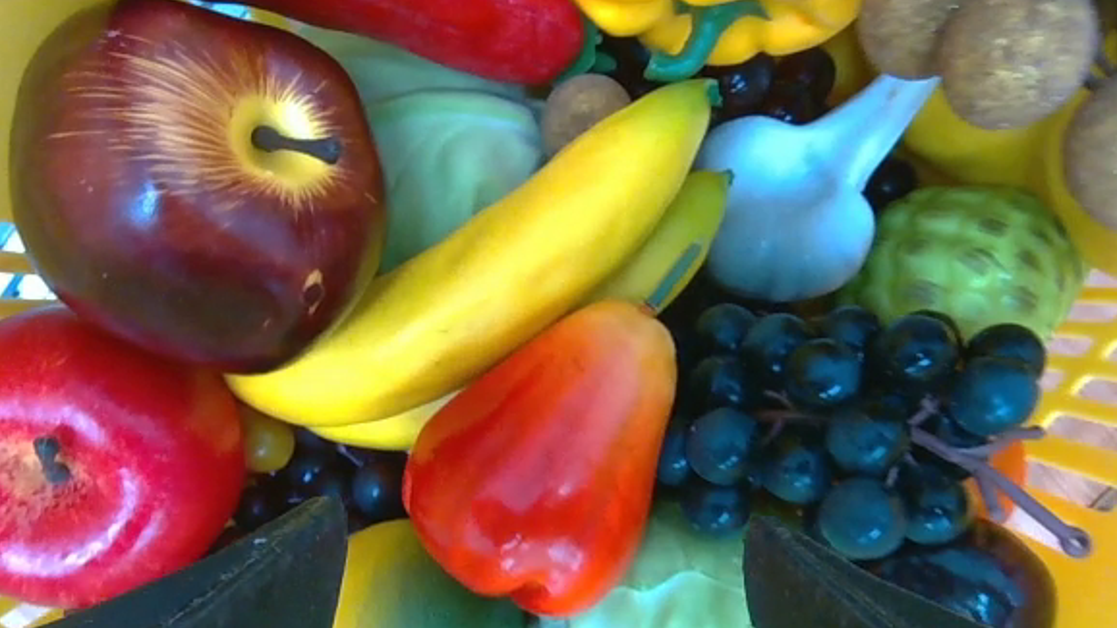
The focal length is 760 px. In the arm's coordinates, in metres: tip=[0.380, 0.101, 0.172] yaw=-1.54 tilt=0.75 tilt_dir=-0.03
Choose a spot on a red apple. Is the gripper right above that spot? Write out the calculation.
Red apple: at (196, 172)
Going straight down, the gripper lands at: (537, 497)
Offset right in the picture ≈ -0.064 m
Offset up in the picture ≈ 0.065 m
Picture right, in the arm's axes = (cos(yaw), sin(yaw)) = (cos(-1.54), sin(-1.54)) = (0.031, -1.000)
Picture up, in the arm's axes = (-sin(yaw), cos(yaw)) = (1.000, 0.031)
Move = offset right × picture right + offset up × picture up = -0.064 × (0.031, -1.000) + 0.065 × (1.000, 0.031) = (0.063, 0.066) m
Goal = tip + move = (0.380, 0.101) + (0.063, 0.066) = (0.443, 0.167) m
Distance to move = √(0.063² + 0.066²) = 0.091 m
Lined up (within 0.02 m)? 0.091 ≥ 0.02, so no
